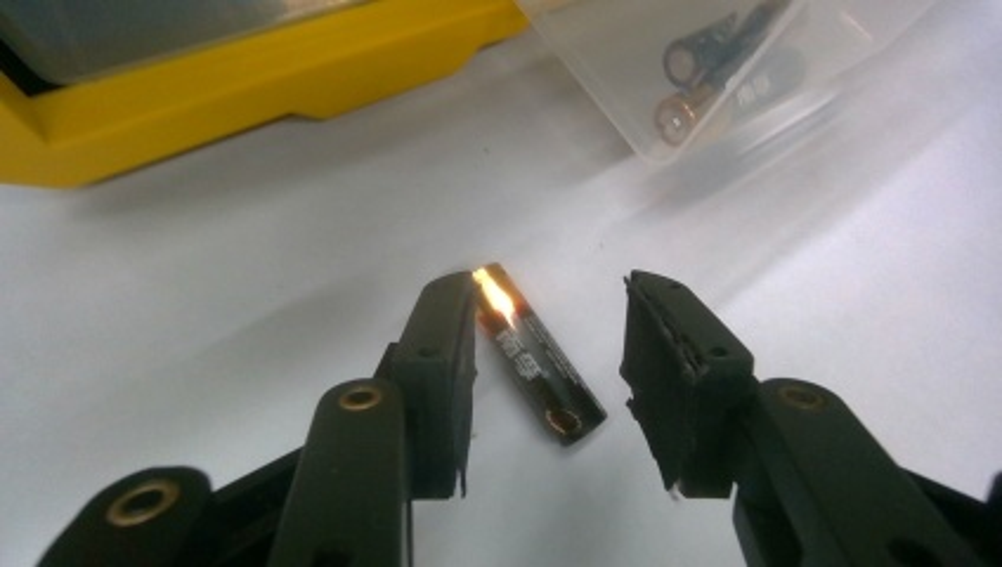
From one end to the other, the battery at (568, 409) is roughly 4.9cm.
